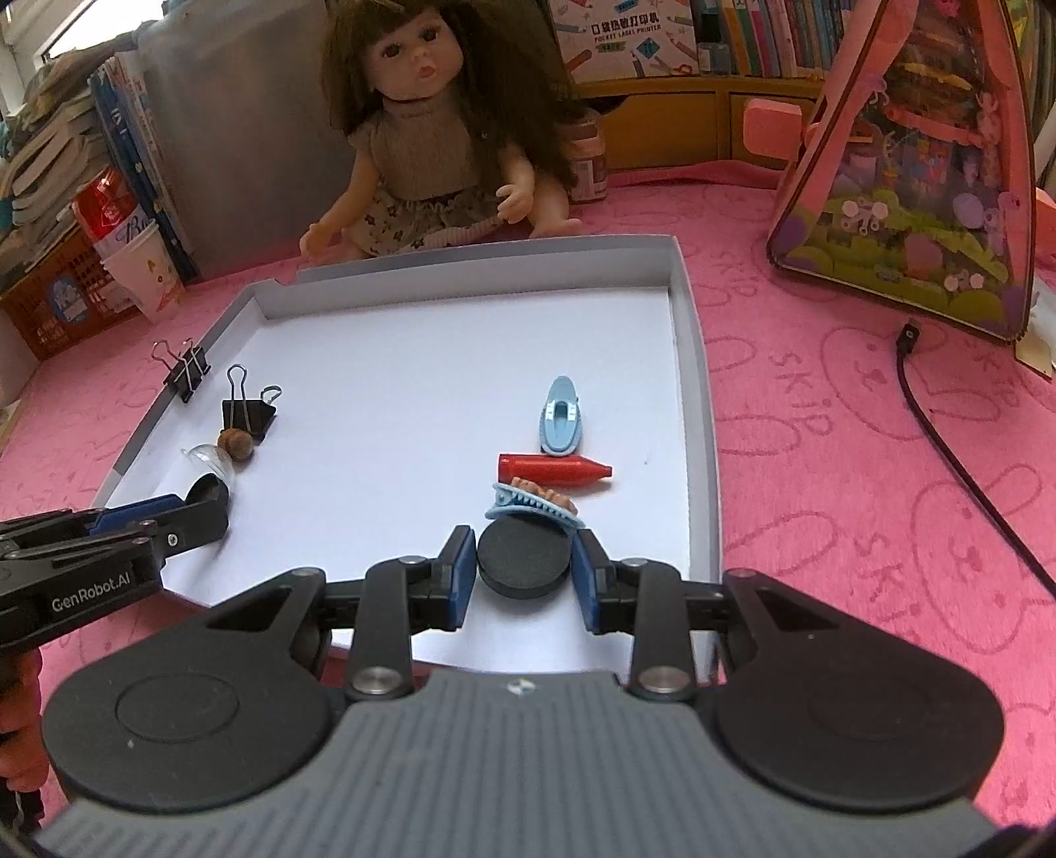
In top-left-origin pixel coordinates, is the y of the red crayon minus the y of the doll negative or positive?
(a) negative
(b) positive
(b) positive

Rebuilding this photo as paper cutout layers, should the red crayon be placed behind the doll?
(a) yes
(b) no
(b) no

